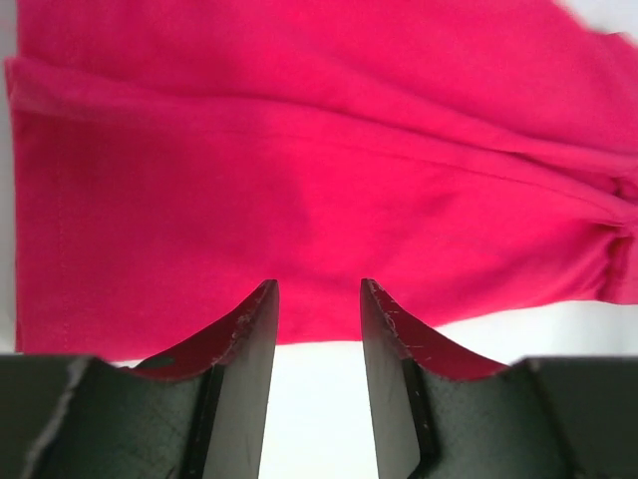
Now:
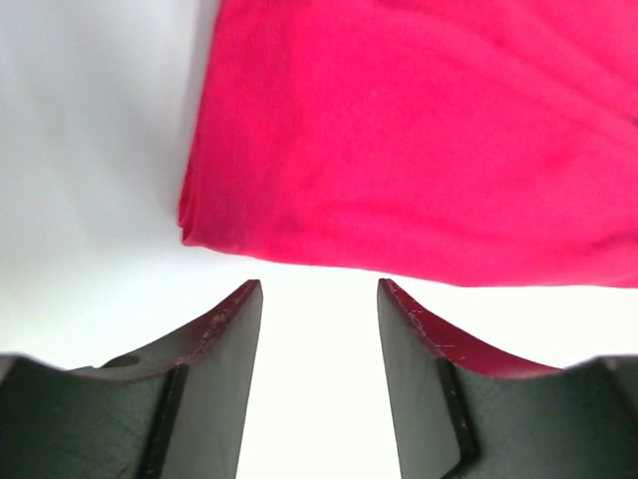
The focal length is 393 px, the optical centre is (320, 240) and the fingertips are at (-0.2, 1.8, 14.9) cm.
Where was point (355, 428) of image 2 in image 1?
out of view
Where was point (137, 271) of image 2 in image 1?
out of view
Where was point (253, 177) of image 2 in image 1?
[98, 275]
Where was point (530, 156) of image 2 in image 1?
[406, 203]
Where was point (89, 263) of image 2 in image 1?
out of view
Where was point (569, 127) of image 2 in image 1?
[438, 170]
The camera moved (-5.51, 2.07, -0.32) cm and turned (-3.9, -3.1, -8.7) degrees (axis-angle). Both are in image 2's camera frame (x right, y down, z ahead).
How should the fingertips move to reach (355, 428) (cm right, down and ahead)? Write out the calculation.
In image 1: out of view, so can't triangulate
Depth by eye ≈ 25.2 cm
Right of the camera ≈ 2.3 cm
Down from the camera ≈ 12.2 cm
Offset = (right, down, depth) - fingertips = (2.3, 12.2, 25.2) - (-0.2, 1.8, 14.9) = (2.5, 10.4, 10.3) cm
Would closing now pinch that exact spot? no
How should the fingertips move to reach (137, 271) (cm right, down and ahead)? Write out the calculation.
In image 1: out of view, so can't triangulate
Depth by eye ≈ 16.8 cm
Right of the camera = (x - centre x) * depth / focal length = (137 - 320) * 16.8 / 393 = -7.8 cm
Down from the camera = (y - centre y) * depth / focal length = (271 - 240) * 16.8 / 393 = 1.3 cm
Offset = (right, down, depth) - fingertips = (-7.8, 1.3, 16.8) - (-0.2, 1.8, 14.9) = (-7.6, -0.5, 1.9) cm
Would closing now pinch that exact spot? no
